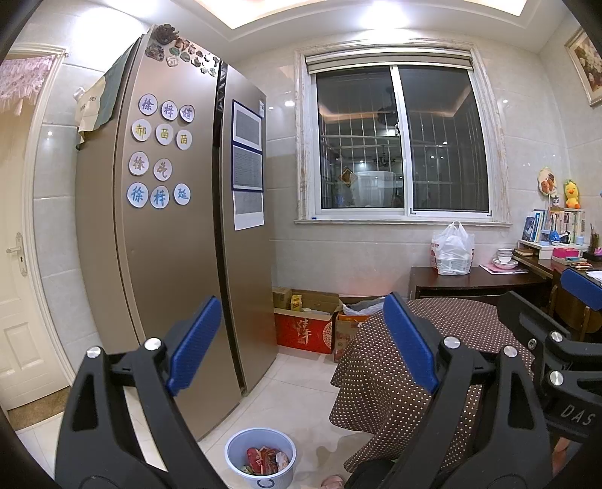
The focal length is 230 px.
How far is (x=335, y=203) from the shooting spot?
172.7 cm

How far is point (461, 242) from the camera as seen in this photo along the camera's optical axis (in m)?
1.132

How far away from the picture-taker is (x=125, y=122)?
0.480 m

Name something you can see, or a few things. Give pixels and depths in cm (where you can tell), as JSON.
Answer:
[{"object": "polka-dot brown tablecloth", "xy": [395, 382], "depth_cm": 36.8}, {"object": "fridge", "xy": [169, 225], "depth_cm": 67.5}, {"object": "little round plastic trash bin", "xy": [260, 459]}]

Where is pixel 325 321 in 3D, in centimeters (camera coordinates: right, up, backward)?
(14.4, -56.6, -142.4)

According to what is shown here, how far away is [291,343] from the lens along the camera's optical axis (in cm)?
156.3

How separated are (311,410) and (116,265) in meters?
1.108

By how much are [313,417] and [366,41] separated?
2.525 meters

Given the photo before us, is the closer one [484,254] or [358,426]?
[358,426]

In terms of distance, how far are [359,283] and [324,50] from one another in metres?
1.853

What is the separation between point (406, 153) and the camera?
1460mm

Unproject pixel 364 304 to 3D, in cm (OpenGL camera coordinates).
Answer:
(38.5, -44.4, -137.8)

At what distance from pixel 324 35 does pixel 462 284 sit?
210.5cm

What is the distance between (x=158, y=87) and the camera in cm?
55.5

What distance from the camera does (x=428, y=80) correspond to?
1313 mm

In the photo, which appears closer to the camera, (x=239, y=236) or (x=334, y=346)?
(x=239, y=236)

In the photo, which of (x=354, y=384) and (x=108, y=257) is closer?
(x=354, y=384)

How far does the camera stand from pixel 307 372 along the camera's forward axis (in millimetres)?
1289
